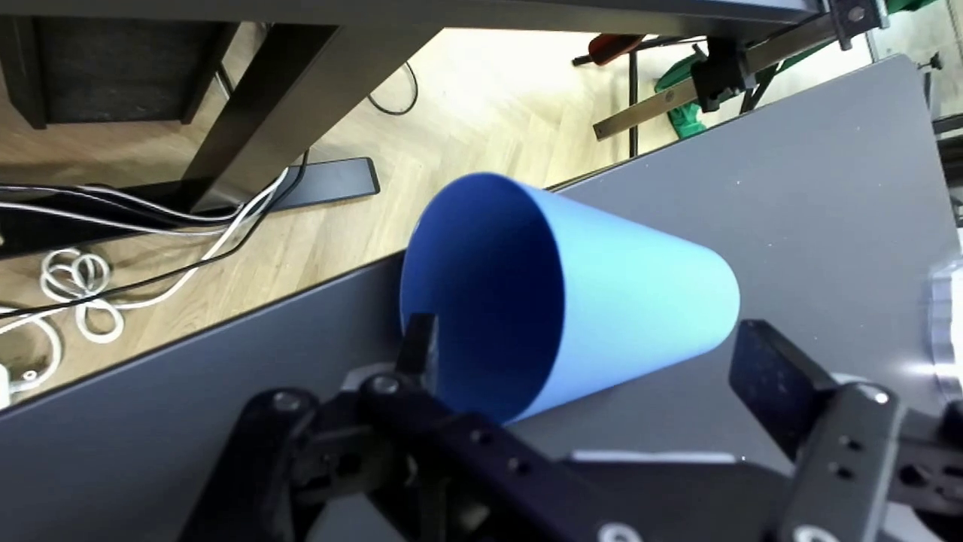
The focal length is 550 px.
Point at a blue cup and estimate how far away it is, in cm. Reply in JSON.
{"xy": [576, 299], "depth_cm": 15.9}
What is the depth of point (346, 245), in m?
1.020
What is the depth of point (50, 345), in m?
0.746
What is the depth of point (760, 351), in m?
0.145
